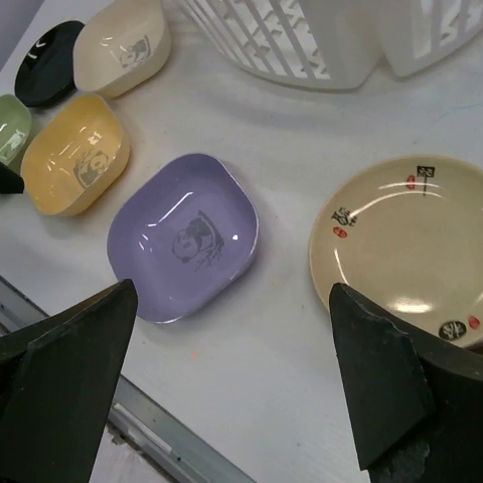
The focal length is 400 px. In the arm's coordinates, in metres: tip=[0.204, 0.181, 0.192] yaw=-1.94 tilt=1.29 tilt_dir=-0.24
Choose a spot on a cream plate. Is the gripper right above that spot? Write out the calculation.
Cream plate: pixel (422, 231)
Going straight down, the gripper lands at: (338, 348)
Gap right in the picture ~ 0.071 m
Gap up in the picture ~ 0.081 m
Picture right, in the arm's axes = (cos(yaw), sin(yaw)) = (cos(-1.94), sin(-1.94)) = (-0.361, -0.933)
Picture up, in the arm's axes = (-sin(yaw), cos(yaw)) = (0.933, -0.361)
Move = gap right * picture right + gap up * picture up = 0.071 * (-0.361, -0.933) + 0.081 * (0.933, -0.361) = (0.050, -0.095) m
New position = tip + move = (0.204, 0.181) + (0.050, -0.095) = (0.254, 0.086) m
Distance to move = sqrt(0.050**2 + (-0.095)**2) = 0.107 m
Lined up (within 0.02 m)? 0.107 >= 0.02, so no
